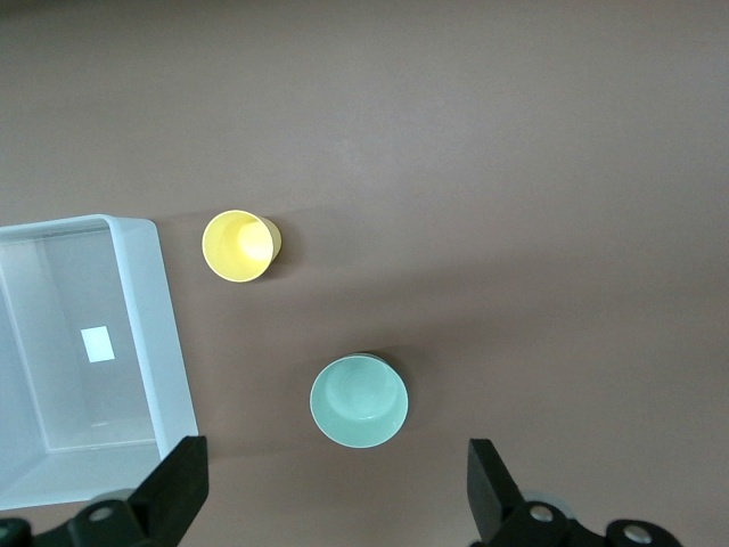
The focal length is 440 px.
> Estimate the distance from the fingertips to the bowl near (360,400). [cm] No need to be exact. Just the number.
43
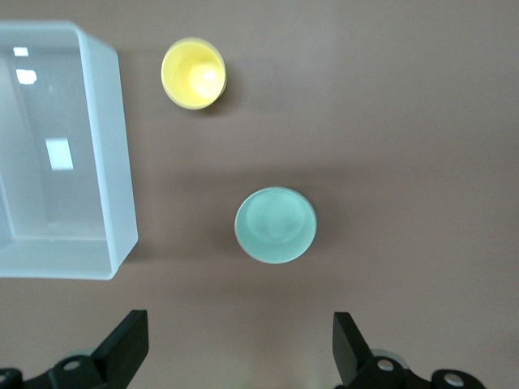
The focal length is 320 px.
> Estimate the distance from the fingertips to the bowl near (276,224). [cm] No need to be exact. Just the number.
35
